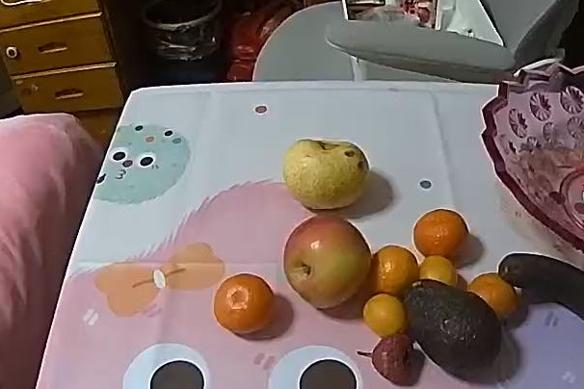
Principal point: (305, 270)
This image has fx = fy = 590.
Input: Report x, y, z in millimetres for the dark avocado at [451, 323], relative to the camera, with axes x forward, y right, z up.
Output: (407, 102, -31)
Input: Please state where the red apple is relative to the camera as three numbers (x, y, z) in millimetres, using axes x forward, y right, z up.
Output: (436, 16, 16)
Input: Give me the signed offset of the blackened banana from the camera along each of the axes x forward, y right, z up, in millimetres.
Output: (446, 197, -1)
